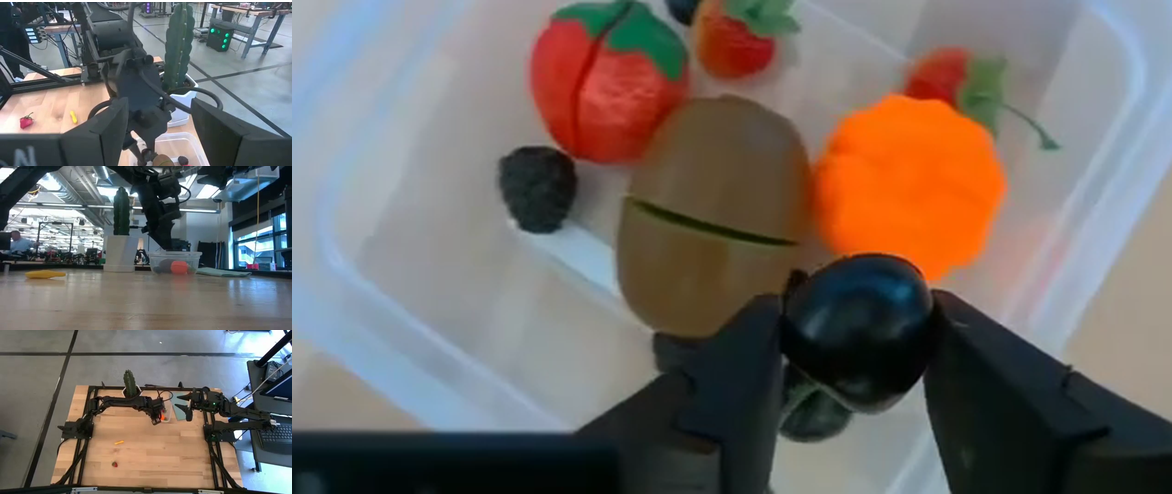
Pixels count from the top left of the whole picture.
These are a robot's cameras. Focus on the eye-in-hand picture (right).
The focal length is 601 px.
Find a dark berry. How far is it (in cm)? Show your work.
Pixel: (858, 325)
Endpoints: (815, 376), (920, 271)
Apparent size = √((920 - 815)² + (376 - 271)²) = 148 px
True size ≈ 2.3 cm
Distance from the camera = focal length · true size / apparent size = 601 · 2.3 / 148 = 9.3 cm
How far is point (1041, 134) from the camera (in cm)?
21.3
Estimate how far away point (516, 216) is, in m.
0.194
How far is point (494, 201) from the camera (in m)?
0.226
